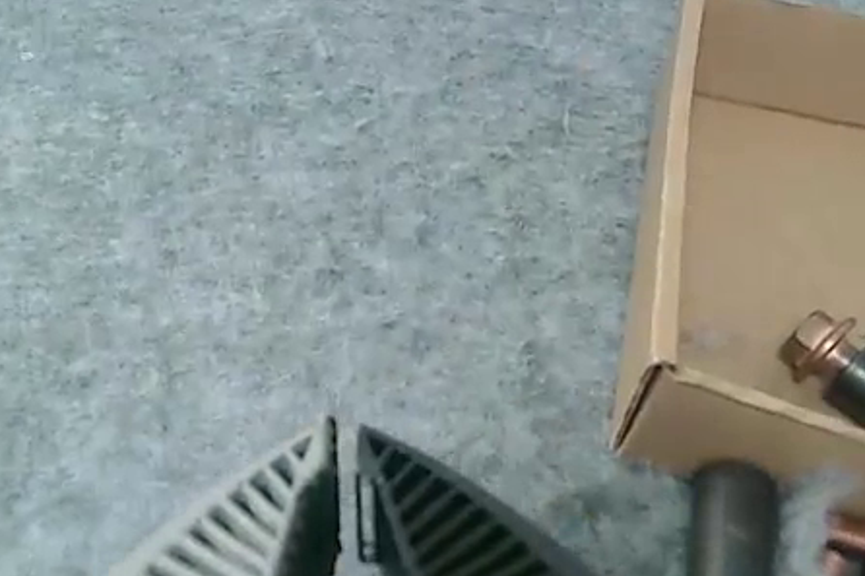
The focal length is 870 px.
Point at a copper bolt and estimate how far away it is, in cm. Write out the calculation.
Location: (815, 348)
Endpoints: (800, 324), (842, 367)
Size in pixels = √((842 - 800)² + (367 - 324)²) = 60 px
True size ≈ 1.4 cm
Distance from the camera = focal length × true size / size in pixels = 870 × 1.4 / 60 = 20.3 cm
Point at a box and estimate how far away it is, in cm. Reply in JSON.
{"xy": [846, 163], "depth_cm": 26.6}
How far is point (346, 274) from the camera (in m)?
0.21
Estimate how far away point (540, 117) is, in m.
0.25
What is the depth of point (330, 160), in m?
0.23
